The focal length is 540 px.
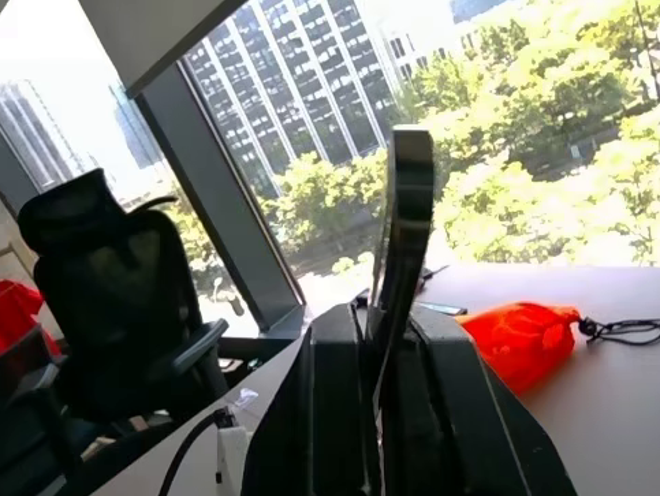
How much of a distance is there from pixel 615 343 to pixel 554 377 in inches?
2.69

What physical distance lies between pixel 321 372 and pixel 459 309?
66.1cm

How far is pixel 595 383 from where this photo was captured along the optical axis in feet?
1.582

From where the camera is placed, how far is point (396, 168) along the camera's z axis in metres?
0.064

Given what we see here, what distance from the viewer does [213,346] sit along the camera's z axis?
1139 mm

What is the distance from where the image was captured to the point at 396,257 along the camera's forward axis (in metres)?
0.063

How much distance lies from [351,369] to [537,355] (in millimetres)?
487

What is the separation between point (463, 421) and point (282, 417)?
23 mm

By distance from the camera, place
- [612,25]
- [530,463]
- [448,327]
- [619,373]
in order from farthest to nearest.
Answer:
1. [612,25]
2. [619,373]
3. [448,327]
4. [530,463]

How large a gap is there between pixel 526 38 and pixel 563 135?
0.211m

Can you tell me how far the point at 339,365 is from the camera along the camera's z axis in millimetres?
73

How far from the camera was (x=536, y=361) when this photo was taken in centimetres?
51.1

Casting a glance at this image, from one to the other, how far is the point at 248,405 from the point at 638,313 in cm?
46.9

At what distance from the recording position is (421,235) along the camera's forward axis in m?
0.062

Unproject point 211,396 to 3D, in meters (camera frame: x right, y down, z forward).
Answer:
(-0.247, 0.314, 1.117)

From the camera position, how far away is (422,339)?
78 mm

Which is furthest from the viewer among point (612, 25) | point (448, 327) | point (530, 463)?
point (612, 25)

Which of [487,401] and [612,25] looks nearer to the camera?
[487,401]

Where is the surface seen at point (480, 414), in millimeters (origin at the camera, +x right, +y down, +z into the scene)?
(18, 20, 65)

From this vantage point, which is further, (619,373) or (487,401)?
(619,373)

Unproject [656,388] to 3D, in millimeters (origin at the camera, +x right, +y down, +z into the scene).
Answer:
(271, 117, 446)

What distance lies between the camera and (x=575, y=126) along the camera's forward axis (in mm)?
1128

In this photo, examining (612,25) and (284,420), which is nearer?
(284,420)
